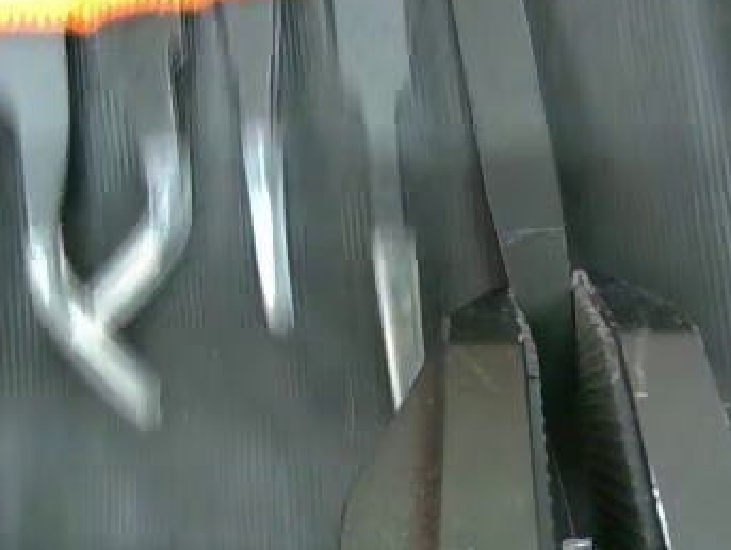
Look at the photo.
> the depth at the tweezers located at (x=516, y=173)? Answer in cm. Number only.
10.1
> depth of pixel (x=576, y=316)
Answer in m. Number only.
0.095
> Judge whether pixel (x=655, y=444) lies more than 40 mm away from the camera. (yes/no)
yes
